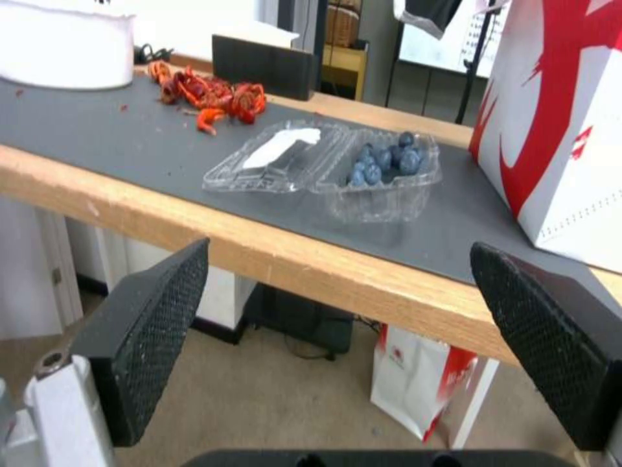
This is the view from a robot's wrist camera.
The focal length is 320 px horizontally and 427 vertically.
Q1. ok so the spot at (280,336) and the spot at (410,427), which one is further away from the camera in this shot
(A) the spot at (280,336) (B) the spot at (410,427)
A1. A

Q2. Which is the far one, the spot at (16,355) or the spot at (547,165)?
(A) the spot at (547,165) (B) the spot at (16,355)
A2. B

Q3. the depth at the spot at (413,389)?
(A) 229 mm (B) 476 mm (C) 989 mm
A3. C

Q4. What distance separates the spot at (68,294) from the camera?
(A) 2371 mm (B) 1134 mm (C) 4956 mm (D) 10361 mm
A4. B

